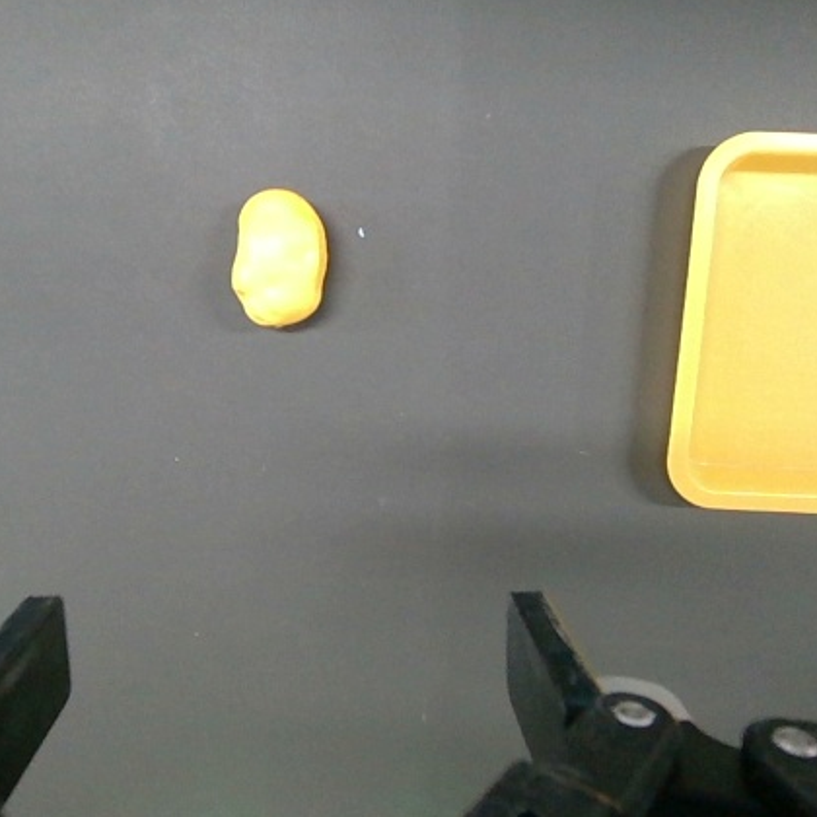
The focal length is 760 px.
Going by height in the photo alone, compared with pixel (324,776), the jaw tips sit higher.
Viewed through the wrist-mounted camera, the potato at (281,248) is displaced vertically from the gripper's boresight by 11 centimeters up.
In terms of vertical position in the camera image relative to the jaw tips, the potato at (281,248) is further up.
